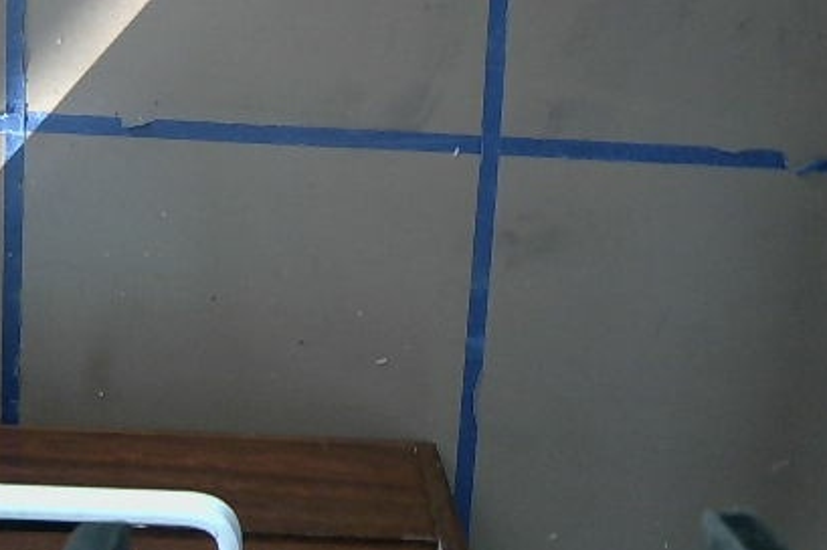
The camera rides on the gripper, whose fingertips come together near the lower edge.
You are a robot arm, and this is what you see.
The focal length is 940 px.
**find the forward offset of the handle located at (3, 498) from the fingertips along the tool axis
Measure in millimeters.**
Roughly 160 mm.

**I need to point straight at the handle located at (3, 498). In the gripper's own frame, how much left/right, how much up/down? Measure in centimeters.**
Left by 13.1 cm / down by 6.5 cm.

